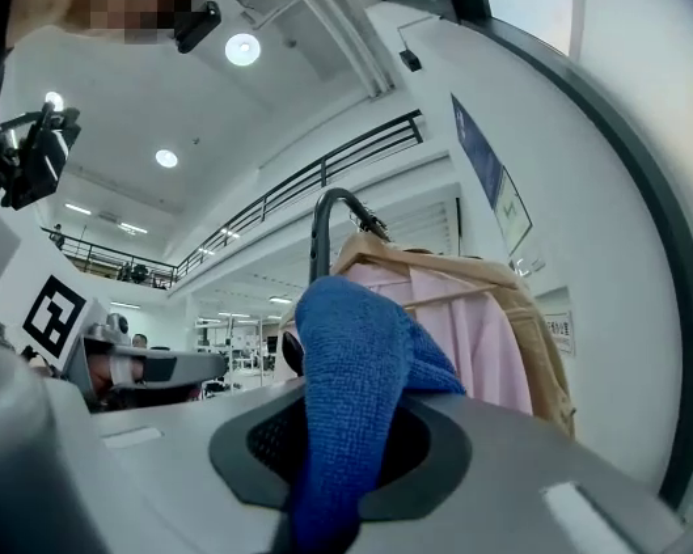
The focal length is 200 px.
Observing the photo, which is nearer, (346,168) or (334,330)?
(334,330)

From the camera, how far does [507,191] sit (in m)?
0.51

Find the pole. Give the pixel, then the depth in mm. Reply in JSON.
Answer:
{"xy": [318, 241], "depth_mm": 244}

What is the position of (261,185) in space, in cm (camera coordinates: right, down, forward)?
(-170.6, -184.0, 359.9)

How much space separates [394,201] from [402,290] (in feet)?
5.06

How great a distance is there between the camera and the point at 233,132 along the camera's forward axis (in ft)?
11.19

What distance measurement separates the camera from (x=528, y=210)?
1.337ft

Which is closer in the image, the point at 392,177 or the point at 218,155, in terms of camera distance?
the point at 392,177

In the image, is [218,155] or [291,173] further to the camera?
[218,155]

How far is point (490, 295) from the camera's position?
0.767 feet

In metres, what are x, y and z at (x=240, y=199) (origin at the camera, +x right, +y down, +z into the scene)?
(-2.371, -1.732, 3.975)

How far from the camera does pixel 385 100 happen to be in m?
2.40

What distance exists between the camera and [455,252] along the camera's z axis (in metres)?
2.99

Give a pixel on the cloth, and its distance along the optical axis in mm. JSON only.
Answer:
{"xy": [351, 379], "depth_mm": 62}

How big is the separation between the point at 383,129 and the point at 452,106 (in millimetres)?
1812

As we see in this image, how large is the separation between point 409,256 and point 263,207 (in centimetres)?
333.2

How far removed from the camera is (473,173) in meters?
0.86

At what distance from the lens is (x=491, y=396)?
19.5 centimetres

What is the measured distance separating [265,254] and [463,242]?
2.67 meters
